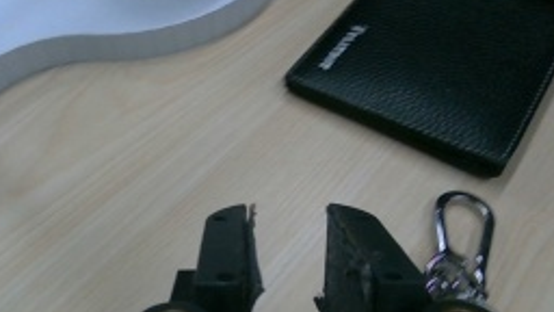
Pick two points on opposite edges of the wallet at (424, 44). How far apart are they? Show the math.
Actual span: about 10.5 cm
Opposite edges: (346, 9), (542, 97)
Span in pixels = sqrt((542 - 346)^2 + (97 - 9)^2) = 215 px
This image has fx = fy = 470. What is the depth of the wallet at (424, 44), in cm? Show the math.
Distance = focal length * actual span / span in pixels = 470 * 10.5 / 215 = 23.0 cm
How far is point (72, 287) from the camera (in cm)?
19.0
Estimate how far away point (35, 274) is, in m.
0.197
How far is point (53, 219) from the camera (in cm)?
21.2
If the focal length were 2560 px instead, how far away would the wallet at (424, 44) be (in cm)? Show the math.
Distance = focal length * actual span / span in pixels = 2560 * 10.5 / 215 = 125.0 cm
